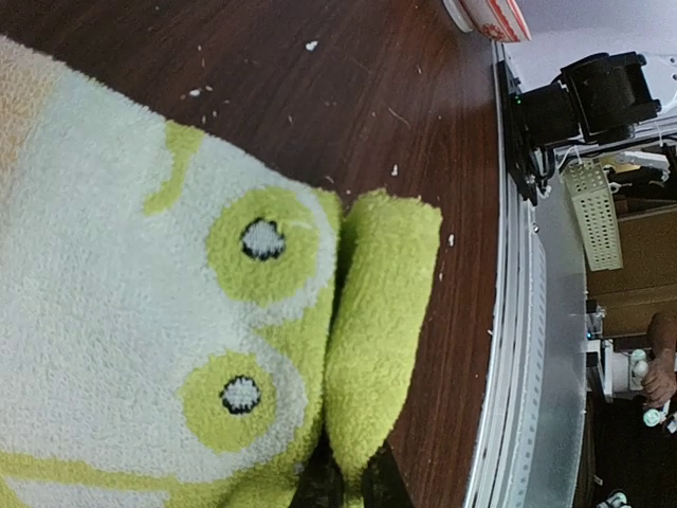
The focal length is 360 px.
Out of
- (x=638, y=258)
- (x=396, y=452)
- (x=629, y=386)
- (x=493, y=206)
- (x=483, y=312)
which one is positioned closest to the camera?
(x=396, y=452)

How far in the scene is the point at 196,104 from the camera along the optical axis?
8.5 cm

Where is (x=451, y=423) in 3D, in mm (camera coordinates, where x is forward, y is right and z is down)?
(159, 51, 78)

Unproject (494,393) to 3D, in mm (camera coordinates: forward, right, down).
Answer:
(201, 92, 81)

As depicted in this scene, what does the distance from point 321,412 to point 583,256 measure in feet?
2.641

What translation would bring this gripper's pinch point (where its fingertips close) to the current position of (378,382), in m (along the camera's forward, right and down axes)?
(-0.015, 0.006, -0.026)

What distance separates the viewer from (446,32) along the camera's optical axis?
0.253 metres

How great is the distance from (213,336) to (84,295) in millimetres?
27

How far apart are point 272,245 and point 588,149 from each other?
0.687 meters

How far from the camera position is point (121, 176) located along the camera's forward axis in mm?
58

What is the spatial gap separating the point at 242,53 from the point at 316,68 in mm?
34

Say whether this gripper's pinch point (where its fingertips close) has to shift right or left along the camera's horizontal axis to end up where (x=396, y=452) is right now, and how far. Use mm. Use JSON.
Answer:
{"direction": "right", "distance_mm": 18}

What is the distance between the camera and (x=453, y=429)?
16.0 centimetres

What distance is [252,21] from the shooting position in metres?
0.103

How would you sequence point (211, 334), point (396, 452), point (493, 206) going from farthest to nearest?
1. point (493, 206)
2. point (396, 452)
3. point (211, 334)

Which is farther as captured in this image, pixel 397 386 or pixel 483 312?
pixel 483 312

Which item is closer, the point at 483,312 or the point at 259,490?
the point at 259,490

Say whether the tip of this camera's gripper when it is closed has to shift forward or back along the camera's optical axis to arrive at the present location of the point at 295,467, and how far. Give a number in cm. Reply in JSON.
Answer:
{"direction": "back", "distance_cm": 2.0}

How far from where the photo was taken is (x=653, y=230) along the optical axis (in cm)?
187.6

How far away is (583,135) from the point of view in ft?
0.942

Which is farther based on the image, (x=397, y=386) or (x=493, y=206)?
(x=493, y=206)

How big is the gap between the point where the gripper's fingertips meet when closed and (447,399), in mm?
81

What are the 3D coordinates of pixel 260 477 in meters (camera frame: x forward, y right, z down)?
(0.070, -0.020, 0.048)

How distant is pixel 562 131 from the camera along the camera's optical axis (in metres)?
0.302

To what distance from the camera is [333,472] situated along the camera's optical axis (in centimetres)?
7.3

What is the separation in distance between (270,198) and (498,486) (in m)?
0.239

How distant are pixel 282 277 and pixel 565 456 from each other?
523 mm
